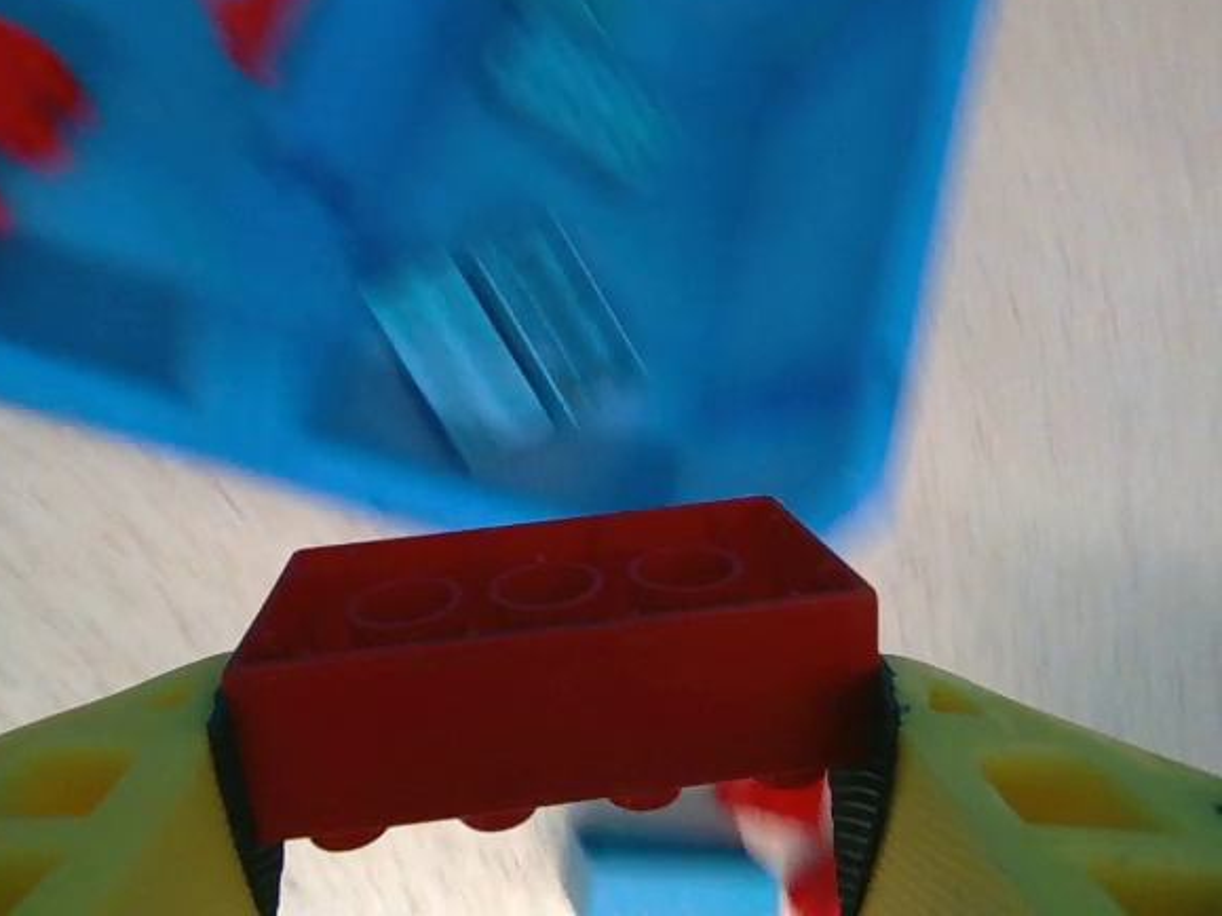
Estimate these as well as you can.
How much jaw opening does the red lego seen at (x=492, y=674) require (inches)?
=> Around 1.2 in across.
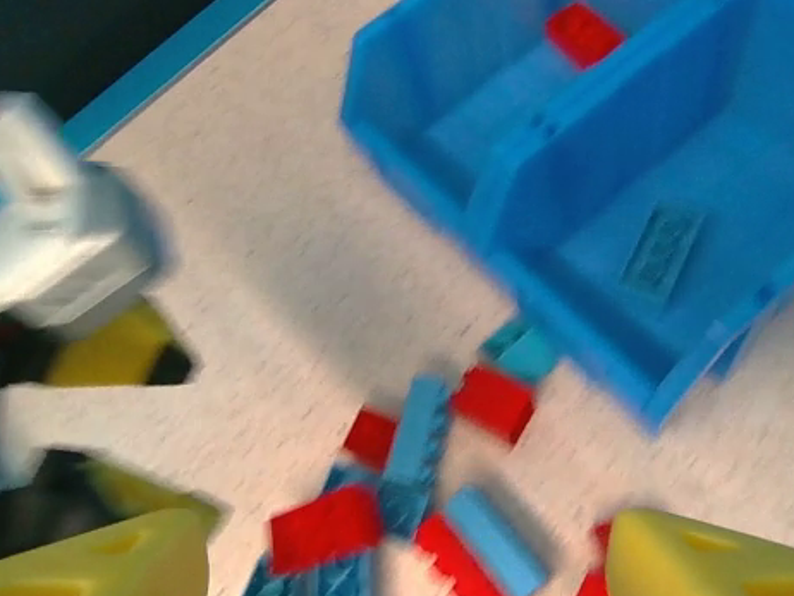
How much jaw opening does the light blue lego seen at (x=483, y=529) require (inches)?
=> Around 1.0 in across.
